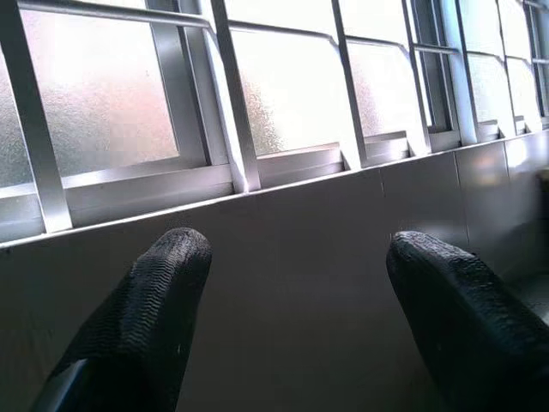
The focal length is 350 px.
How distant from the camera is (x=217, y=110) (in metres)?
0.400

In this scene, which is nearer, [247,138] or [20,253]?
[20,253]

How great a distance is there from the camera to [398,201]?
454 millimetres

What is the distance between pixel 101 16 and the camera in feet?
1.109

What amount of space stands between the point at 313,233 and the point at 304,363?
0.134 meters

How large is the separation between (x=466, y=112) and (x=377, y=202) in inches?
17.20

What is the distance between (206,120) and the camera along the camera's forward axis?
0.398 metres

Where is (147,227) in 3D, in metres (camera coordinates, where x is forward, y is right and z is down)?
(0.274, -0.100, 0.016)

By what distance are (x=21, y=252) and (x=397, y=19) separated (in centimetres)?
61.8

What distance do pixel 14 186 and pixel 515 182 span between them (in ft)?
2.666

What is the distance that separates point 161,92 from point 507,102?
81.3 cm

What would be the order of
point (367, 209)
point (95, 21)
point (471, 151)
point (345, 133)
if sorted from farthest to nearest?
1. point (471, 151)
2. point (345, 133)
3. point (367, 209)
4. point (95, 21)

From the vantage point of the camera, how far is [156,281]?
0.225 feet

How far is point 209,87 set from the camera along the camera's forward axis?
0.396 meters

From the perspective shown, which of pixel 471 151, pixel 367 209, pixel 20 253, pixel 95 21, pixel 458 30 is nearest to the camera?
pixel 20 253

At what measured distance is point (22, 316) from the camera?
22.9 centimetres

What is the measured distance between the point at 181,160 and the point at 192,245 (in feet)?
1.066

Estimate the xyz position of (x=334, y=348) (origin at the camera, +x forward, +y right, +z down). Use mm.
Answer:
(384, 65, 157)

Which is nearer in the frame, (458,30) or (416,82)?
(416,82)

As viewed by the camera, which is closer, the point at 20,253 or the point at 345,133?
the point at 20,253

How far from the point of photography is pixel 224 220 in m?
0.313

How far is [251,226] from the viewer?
0.329m

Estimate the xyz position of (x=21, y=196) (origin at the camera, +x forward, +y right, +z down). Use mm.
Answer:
(292, -212, -9)
